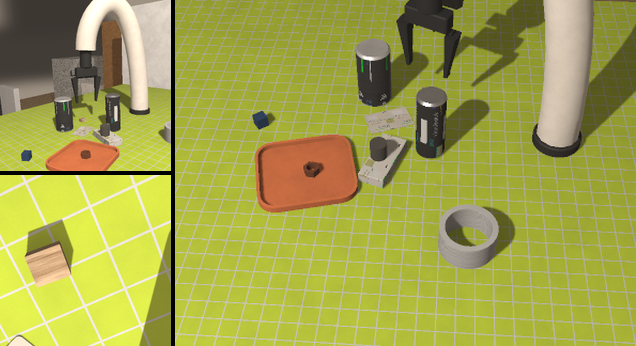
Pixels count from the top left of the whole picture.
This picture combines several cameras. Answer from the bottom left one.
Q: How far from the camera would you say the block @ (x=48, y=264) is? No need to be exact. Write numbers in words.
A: seven inches
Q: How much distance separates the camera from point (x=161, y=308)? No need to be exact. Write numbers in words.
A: eight inches
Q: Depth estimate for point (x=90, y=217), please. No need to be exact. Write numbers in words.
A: seven inches
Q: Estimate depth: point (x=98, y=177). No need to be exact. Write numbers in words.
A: seven inches
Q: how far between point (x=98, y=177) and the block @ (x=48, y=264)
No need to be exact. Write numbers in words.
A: two inches
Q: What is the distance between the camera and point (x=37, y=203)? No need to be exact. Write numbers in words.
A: seven inches
